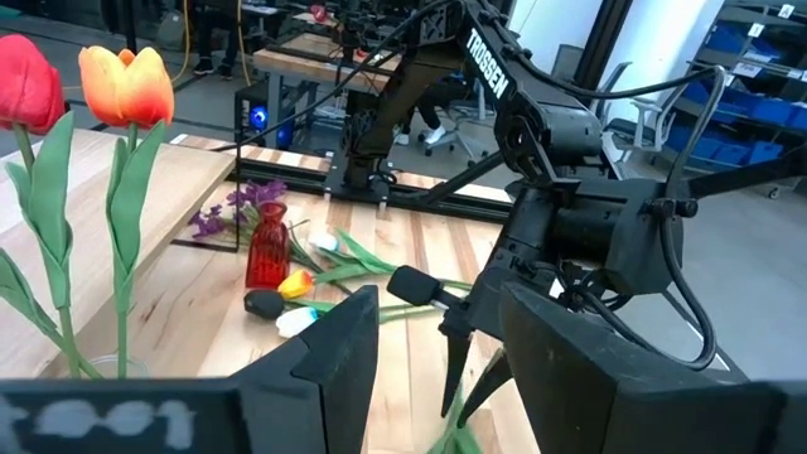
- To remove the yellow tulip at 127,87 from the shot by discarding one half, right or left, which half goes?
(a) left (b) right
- (a) left
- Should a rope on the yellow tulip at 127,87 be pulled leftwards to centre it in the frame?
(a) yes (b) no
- (b) no
